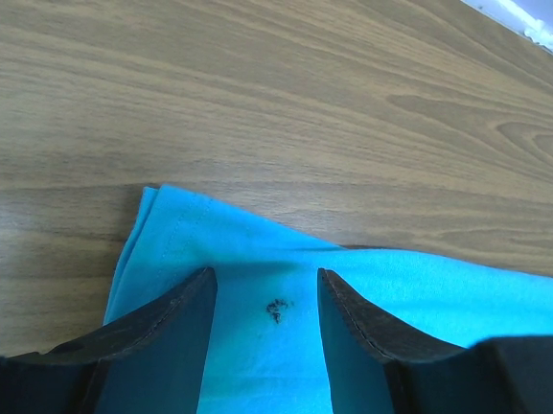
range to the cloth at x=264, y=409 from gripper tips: 66 millimeters
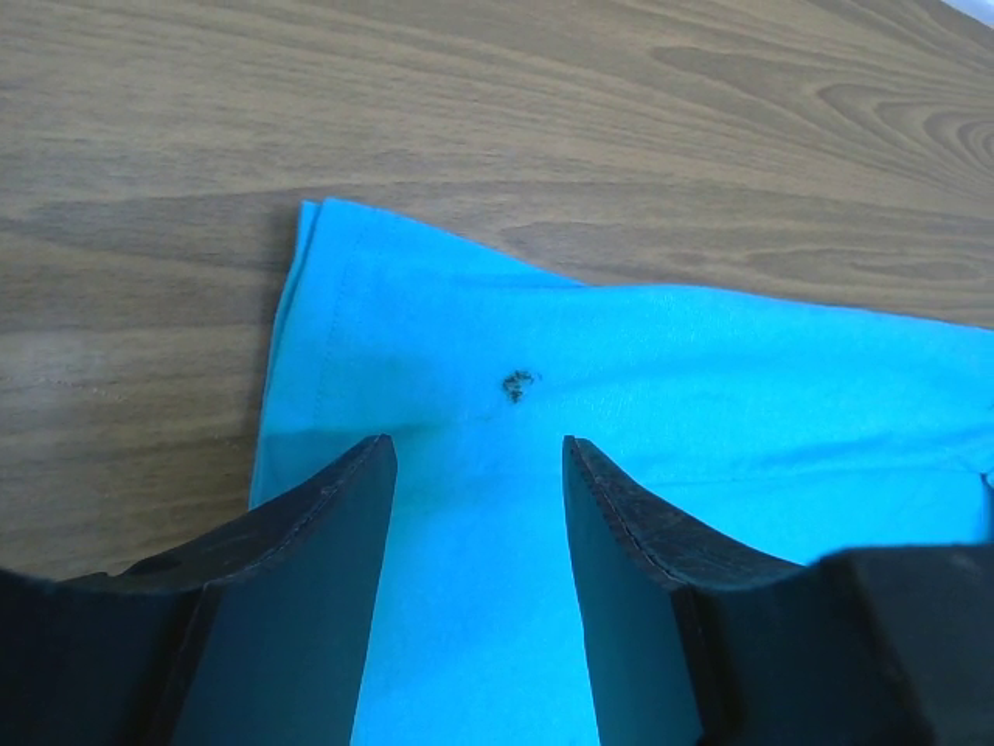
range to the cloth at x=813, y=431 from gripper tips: 183 millimeters
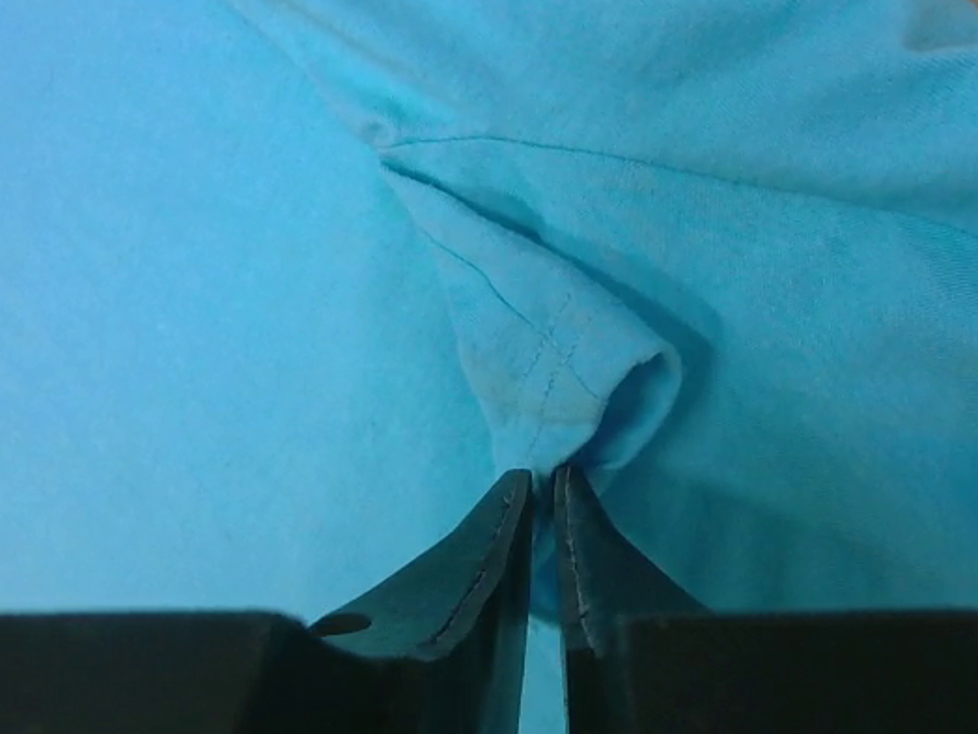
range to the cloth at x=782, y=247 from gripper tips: 64 millimeters
